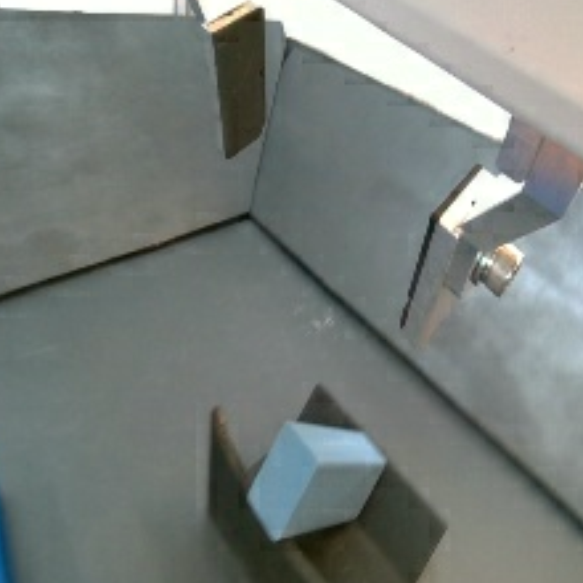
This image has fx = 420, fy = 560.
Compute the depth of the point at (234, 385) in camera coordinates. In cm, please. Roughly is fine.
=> 37 cm
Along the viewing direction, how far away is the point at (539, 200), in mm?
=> 86 mm
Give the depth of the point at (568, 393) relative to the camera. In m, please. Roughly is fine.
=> 0.35 m
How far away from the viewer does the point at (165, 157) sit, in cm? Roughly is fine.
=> 49 cm
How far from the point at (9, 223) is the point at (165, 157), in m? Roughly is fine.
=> 0.17 m
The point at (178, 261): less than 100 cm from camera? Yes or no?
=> yes
